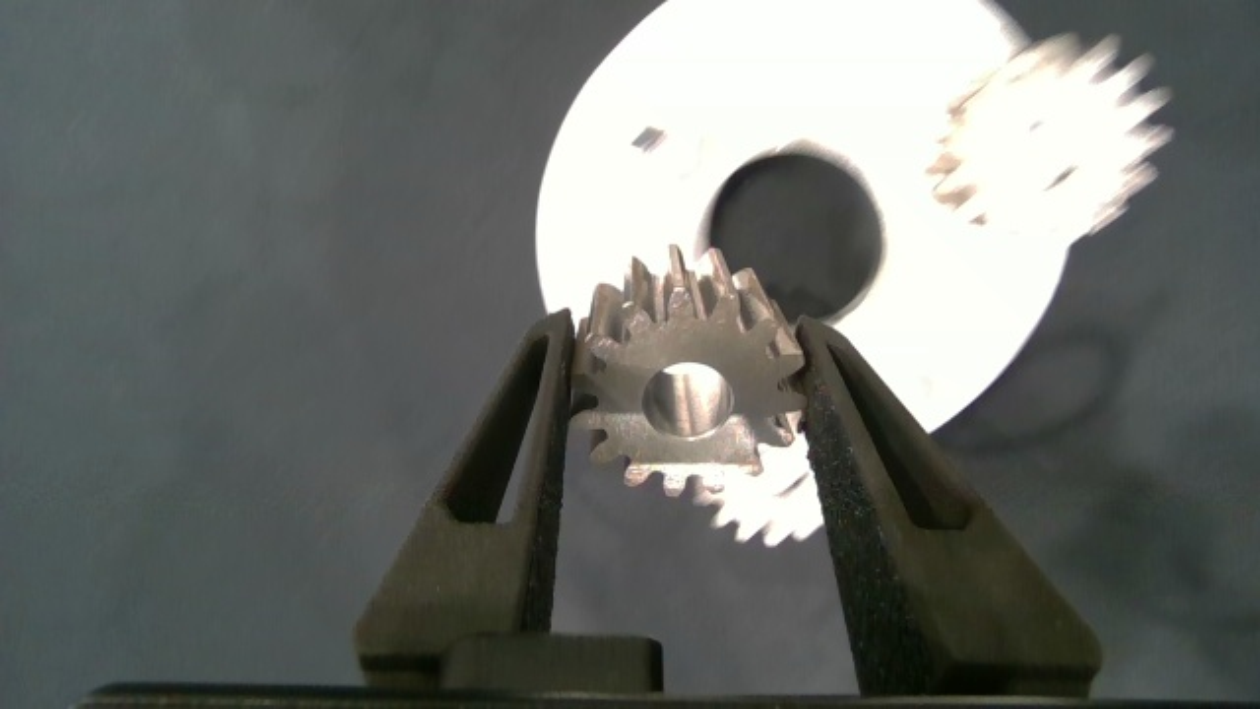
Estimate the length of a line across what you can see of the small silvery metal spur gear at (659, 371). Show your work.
Physical size ≈ 3.7 cm
Edges: (573, 371), (796, 371)
Size in pixels = 796 - 573 = 223 px
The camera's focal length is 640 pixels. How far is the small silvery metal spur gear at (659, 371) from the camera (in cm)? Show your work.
Depth = focal length * physical size / size in pixels = 640 * 3.7 / 223 = 10.6 cm
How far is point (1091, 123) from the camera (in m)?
0.13
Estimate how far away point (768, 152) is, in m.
0.17
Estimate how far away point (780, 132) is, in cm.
16.7
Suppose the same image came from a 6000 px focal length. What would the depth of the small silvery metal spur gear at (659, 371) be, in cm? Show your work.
Depth = focal length * physical size / size in pixels = 6000 * 3.7 / 223 = 99.6 cm
